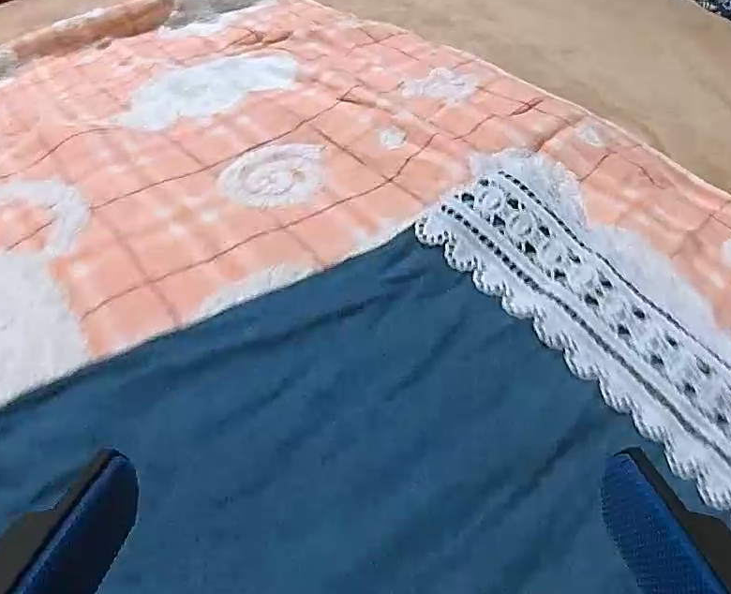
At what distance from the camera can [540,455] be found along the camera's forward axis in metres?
0.19

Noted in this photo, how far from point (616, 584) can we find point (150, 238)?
0.27 m

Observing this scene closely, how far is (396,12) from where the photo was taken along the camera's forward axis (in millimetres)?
551

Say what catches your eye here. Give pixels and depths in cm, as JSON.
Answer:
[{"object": "pants", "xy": [349, 499], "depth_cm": 18.1}]

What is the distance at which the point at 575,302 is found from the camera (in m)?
0.23

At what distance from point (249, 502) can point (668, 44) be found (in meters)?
0.67

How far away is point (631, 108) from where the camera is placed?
42.2 cm

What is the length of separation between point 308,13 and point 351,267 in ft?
1.26

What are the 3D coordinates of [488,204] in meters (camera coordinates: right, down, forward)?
(0.057, -0.043, 0.263)

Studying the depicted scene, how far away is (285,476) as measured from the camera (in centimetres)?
18.6

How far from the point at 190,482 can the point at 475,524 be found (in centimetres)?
9.6

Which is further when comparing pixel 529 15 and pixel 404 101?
pixel 529 15

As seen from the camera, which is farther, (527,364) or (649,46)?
(649,46)

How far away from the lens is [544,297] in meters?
0.24

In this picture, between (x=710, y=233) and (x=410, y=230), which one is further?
(x=710, y=233)

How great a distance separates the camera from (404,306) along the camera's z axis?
0.790 ft

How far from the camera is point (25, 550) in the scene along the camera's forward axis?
7.0 centimetres

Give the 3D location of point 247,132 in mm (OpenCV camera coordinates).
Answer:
(-77, -108, 364)
